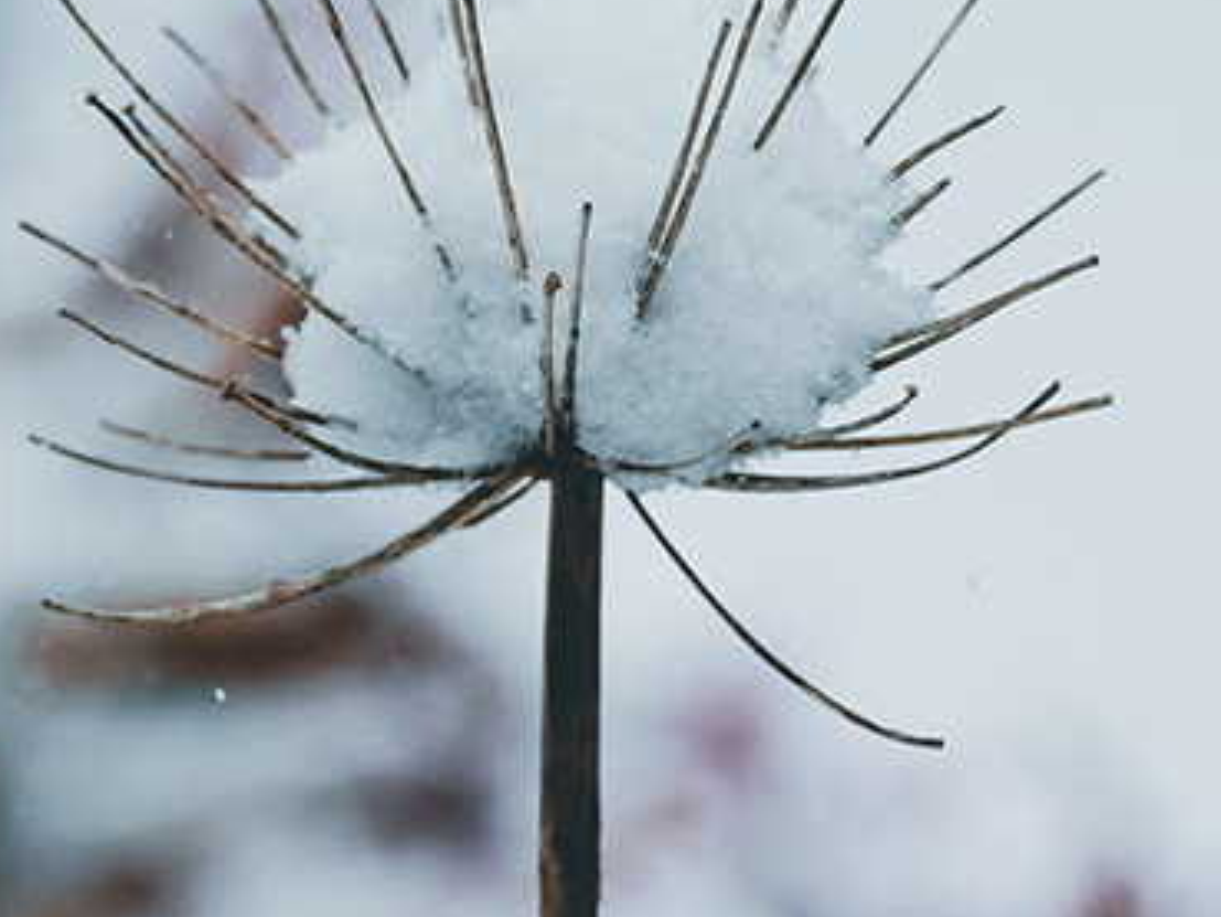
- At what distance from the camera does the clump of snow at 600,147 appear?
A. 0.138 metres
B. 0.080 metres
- B
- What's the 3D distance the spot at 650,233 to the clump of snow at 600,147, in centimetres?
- 0.5 centimetres.
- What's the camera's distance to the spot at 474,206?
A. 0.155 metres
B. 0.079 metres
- B
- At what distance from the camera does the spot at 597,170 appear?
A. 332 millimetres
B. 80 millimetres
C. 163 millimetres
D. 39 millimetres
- B
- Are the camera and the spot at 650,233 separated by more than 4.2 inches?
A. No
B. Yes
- A
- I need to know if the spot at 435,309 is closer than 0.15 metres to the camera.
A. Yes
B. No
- A
